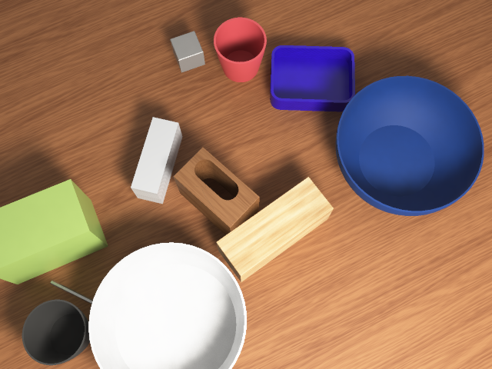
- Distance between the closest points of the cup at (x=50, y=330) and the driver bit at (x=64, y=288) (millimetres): 14
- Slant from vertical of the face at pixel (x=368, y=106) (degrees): 34
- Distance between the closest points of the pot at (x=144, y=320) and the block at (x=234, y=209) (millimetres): 33
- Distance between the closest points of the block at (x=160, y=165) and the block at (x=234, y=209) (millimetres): 16
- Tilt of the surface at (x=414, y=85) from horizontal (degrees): 83
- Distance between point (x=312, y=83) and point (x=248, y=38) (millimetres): 92
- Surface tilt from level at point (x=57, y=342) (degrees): 0
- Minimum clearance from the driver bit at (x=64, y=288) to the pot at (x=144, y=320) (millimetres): 25
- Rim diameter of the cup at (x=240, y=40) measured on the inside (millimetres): 54
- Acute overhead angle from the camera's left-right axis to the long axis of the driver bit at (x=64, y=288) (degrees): 25
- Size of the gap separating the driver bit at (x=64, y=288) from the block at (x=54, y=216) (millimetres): 11
